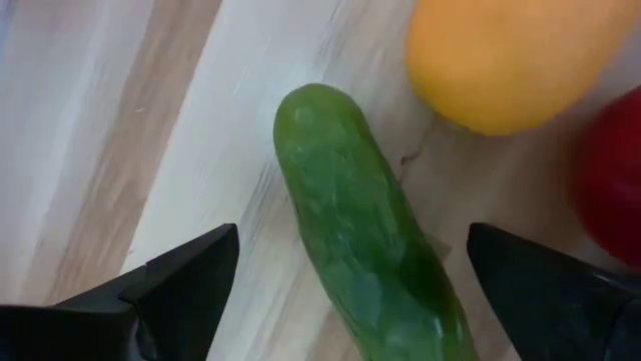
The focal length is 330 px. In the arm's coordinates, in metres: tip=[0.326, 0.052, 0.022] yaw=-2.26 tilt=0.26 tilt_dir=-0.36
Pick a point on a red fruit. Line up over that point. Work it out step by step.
Red fruit: pixel (606, 182)
Going straight down, the gripper lands at: (353, 240)
Error right in the picture ≈ 0.071 m
Error up in the picture ≈ 0.021 m
Picture right, in the arm's axes = (cos(yaw), sin(yaw)) = (cos(-2.26), sin(-2.26)) = (-0.636, -0.772)
Picture up, in the arm's axes = (-sin(yaw), cos(yaw)) = (0.772, -0.636)
Move = error right × picture right + error up × picture up = 0.071 × (-0.636, -0.772) + 0.021 × (0.772, -0.636) = (-0.029, -0.068) m
New position = tip + move = (0.326, 0.052) + (-0.029, -0.068) = (0.297, -0.016) m
Distance to move = √((-0.029)² + (-0.068)²) = 0.074 m
Lined up before the move (within 0.02 m)? 0.074 ≥ 0.02, so no
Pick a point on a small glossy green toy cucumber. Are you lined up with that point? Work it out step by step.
Small glossy green toy cucumber: pixel (375, 260)
Going straight down, the gripper lands at: (353, 240)
Error right in the picture ≈ 0.007 m
Error up in the picture ≈ -0.006 m
Picture right, in the arm's axes = (cos(yaw), sin(yaw)) = (cos(-2.26), sin(-2.26)) = (-0.636, -0.772)
Picture up, in the arm's axes = (-sin(yaw), cos(yaw)) = (0.772, -0.636)
Move = error right × picture right + error up × picture up = 0.007 × (-0.636, -0.772) + (-0.006) × (0.772, -0.636) = (-0.009, -0.002) m
New position = tip + move = (0.326, 0.052) + (-0.009, -0.002) = (0.317, 0.050) m
Distance to move = √((-0.009)² + (-0.002)²) = 0.009 m
Lined up (within 0.02 m)? 0.009 < 0.02, so yes
